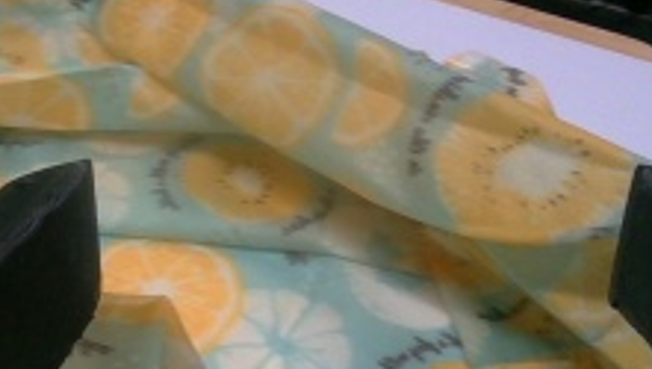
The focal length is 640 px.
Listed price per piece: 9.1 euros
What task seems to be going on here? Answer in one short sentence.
A gripper seems to be handling a piece of fruit-patterned fabric, perhaps to grasp or fold it.
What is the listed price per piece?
9.1 euros
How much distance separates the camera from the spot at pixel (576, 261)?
approx. 6 inches
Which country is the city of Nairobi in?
Kenya
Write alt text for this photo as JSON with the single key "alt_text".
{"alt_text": "Close-up of crumpled, thin teal fabric printed with orange slices and other cut fruit, between two dark gripper fingers"}
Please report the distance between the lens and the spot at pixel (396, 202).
approx. 7 inches
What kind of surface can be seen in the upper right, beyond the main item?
A plain white surface
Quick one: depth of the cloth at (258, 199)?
approx. 9 inches
